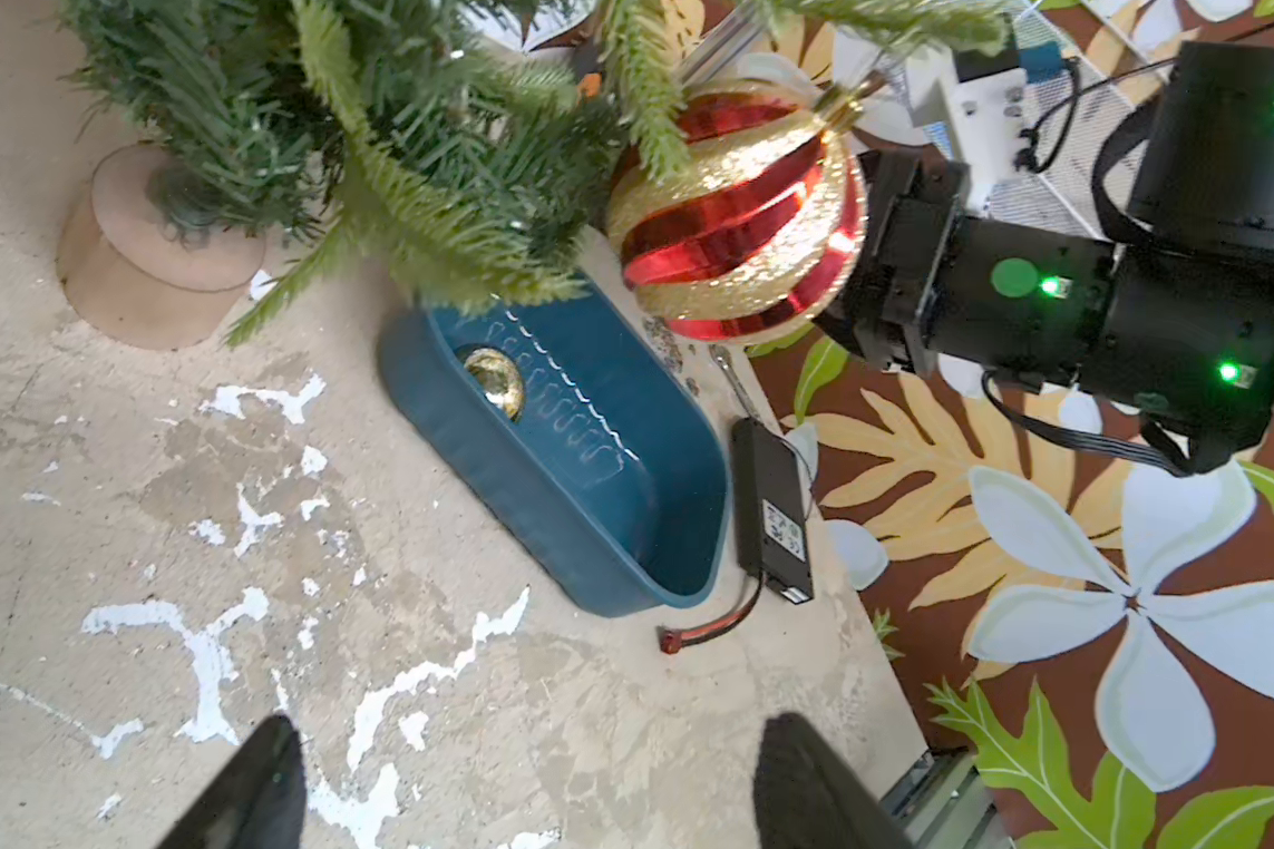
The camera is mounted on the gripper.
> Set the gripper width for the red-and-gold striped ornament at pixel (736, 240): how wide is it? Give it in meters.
0.072 meters
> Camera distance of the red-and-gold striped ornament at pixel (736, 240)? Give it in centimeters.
Maybe 20.5 centimeters.
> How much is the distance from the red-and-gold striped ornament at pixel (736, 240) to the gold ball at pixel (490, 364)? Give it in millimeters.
About 240 millimeters, straight-line.
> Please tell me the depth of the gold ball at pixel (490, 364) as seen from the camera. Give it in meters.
The gold ball at pixel (490, 364) sits about 0.428 meters away.
